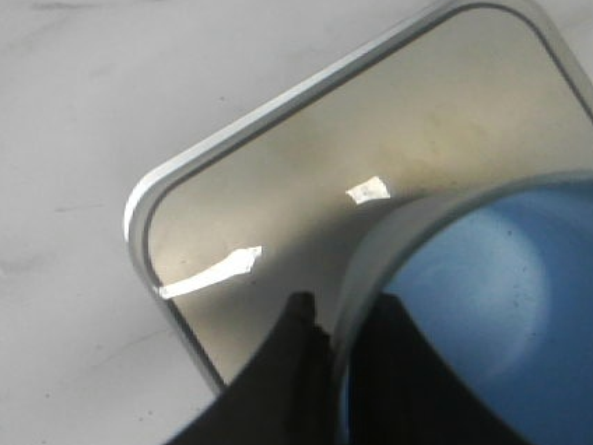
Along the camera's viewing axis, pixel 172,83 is 23.4 centimeters out.
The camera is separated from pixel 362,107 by 19.5 centimeters.
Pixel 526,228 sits 18.1 centimeters from the camera.
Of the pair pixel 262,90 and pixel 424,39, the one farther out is pixel 262,90.
